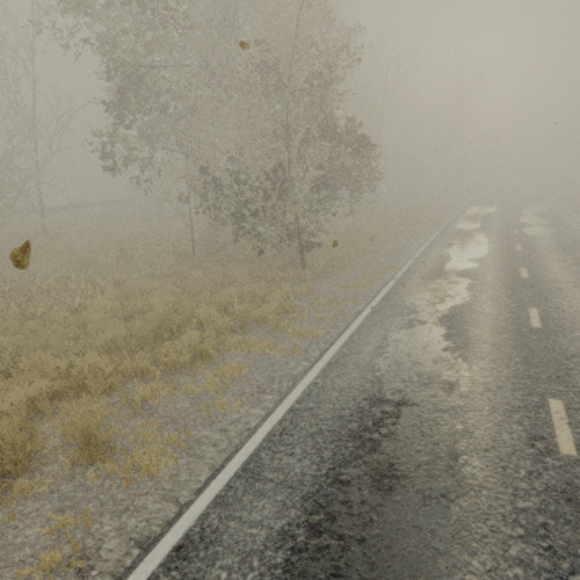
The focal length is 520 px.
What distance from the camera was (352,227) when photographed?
28.1 m

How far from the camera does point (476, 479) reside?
5601 mm

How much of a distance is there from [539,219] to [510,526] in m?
28.5

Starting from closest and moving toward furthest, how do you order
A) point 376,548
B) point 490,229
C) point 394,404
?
point 376,548 < point 394,404 < point 490,229

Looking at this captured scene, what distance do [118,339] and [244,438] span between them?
4465 mm

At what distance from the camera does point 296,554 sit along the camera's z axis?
469cm

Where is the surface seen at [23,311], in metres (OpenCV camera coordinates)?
(-6.47, 0.50, 12.87)

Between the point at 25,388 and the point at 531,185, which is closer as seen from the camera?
the point at 25,388

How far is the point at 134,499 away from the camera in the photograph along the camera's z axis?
232 inches

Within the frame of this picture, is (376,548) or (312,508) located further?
(312,508)

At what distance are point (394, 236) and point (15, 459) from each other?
71.0 ft

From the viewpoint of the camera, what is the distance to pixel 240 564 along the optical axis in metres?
4.62

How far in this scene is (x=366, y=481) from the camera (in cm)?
568

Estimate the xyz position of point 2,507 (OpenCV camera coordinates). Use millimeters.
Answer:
(-3106, 2342, 5823)

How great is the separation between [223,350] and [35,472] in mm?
4477

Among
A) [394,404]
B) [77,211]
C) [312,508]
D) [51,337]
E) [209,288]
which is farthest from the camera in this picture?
[77,211]

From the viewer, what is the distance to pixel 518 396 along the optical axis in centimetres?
749

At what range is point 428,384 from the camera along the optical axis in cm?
801

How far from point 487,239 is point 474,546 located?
64.8 ft

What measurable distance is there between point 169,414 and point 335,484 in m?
3.17

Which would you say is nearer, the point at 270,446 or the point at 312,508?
the point at 312,508

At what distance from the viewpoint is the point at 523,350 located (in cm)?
926

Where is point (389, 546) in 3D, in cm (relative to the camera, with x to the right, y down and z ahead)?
(88, 225, 471)
